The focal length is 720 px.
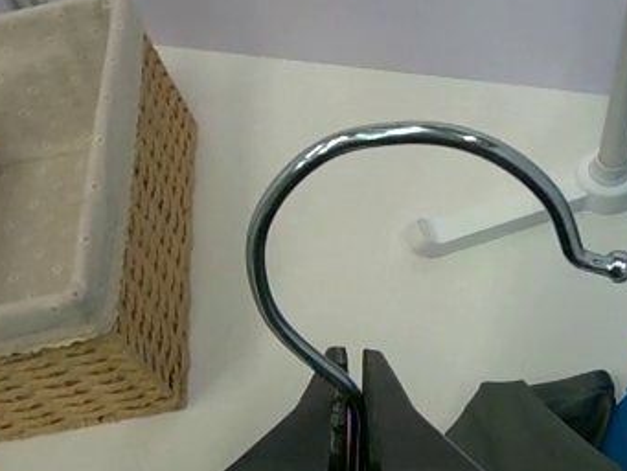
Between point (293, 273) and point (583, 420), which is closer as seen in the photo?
point (583, 420)

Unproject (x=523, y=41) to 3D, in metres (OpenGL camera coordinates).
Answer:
(0.204, 0.188, -0.696)

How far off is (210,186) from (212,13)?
8.48 inches

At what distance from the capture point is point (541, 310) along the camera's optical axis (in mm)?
589

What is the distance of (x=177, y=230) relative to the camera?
0.69m

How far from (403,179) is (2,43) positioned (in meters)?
0.41

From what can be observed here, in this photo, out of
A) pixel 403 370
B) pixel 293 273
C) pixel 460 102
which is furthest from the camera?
pixel 460 102

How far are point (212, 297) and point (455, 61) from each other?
1.139 ft

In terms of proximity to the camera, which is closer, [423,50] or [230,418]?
[230,418]

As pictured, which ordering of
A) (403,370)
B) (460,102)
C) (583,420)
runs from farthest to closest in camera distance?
(460,102)
(403,370)
(583,420)

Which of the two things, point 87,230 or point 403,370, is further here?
point 403,370

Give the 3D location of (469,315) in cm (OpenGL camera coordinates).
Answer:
(13.3, -6.8, -60.3)

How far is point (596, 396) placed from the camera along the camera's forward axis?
511 millimetres

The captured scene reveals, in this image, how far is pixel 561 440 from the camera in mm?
458

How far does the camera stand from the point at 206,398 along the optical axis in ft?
2.03

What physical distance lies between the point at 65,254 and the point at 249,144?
0.22 m

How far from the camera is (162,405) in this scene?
609 millimetres

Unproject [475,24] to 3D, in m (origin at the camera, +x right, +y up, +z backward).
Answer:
(0.158, 0.205, -0.703)

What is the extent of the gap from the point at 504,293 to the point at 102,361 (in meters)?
0.33

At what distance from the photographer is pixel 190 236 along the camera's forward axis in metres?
0.72

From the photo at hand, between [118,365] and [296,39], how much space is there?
17.10 inches

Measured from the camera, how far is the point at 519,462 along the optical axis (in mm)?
461

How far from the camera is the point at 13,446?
0.64 meters
